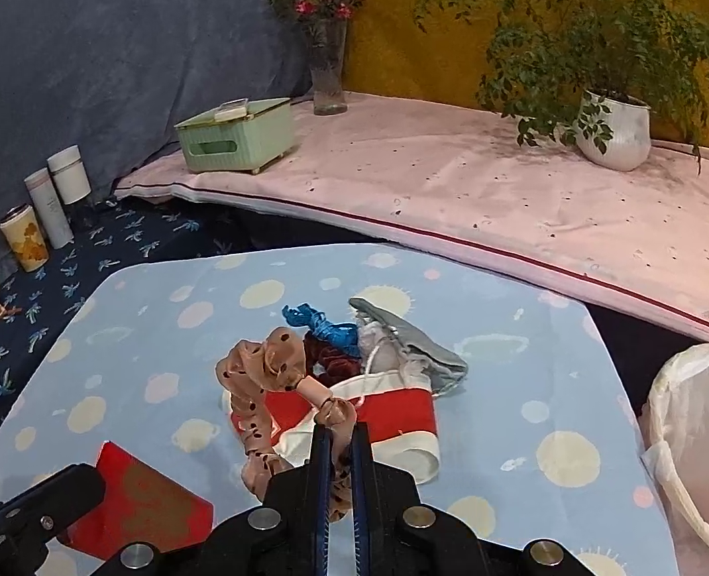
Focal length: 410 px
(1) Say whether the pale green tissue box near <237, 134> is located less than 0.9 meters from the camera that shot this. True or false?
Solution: true
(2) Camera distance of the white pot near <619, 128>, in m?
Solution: 0.585
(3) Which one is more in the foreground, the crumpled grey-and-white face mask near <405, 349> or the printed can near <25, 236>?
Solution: crumpled grey-and-white face mask
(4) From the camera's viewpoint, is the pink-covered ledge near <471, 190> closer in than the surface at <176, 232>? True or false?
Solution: true
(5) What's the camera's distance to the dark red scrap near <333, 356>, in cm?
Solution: 35.3
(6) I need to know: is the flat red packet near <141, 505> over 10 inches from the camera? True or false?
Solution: false
